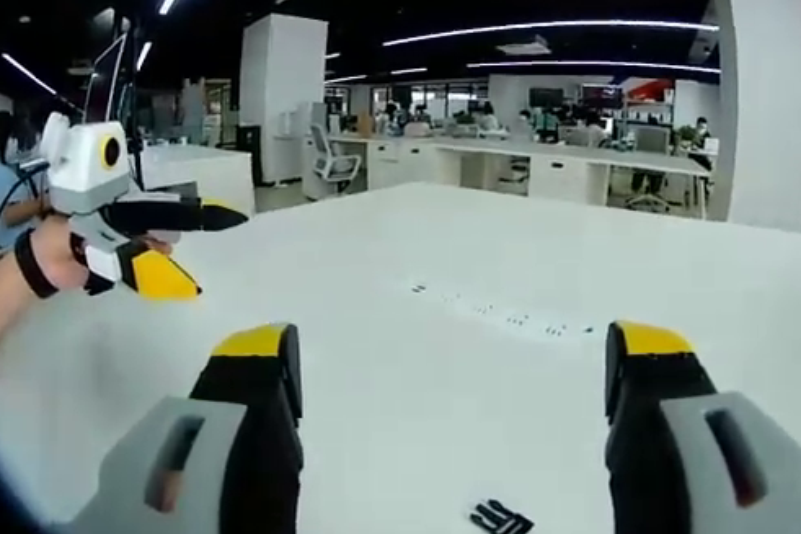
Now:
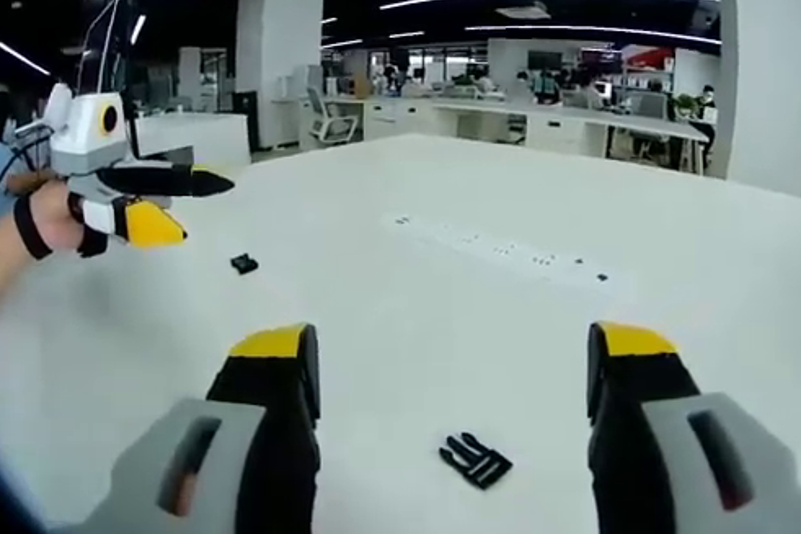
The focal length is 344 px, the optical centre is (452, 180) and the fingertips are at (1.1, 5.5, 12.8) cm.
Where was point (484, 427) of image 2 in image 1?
[507, 493]
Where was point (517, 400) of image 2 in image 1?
[536, 468]
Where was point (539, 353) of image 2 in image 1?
[554, 422]
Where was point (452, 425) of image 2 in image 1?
[479, 493]
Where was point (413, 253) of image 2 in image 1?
[423, 318]
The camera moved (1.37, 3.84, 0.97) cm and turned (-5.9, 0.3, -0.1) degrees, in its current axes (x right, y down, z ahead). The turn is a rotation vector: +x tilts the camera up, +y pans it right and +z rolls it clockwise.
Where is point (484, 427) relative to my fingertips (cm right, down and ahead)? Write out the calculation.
In image 1: (507, 493)
Lens distortion: too large to triangulate
Depth ≈ 13.8 cm
Right of the camera ≈ 1.6 cm
Down from the camera ≈ 12.3 cm
Offset = (right, down, depth) - fingertips = (1.6, 12.3, 13.8) - (1.1, 5.5, 12.8) = (0.5, 6.8, 1.0) cm
Between the fingers? no
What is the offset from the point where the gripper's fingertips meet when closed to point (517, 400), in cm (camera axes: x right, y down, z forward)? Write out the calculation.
In image 1: (536, 468)
Lens distortion: too large to triangulate
Depth ≈ 15.4 cm
Right of the camera ≈ 3.5 cm
Down from the camera ≈ 11.8 cm
Offset = (right, down, depth) - fingertips = (3.5, 11.8, 15.4) - (1.1, 5.5, 12.8) = (2.4, 6.3, 2.6) cm
Between the fingers? no
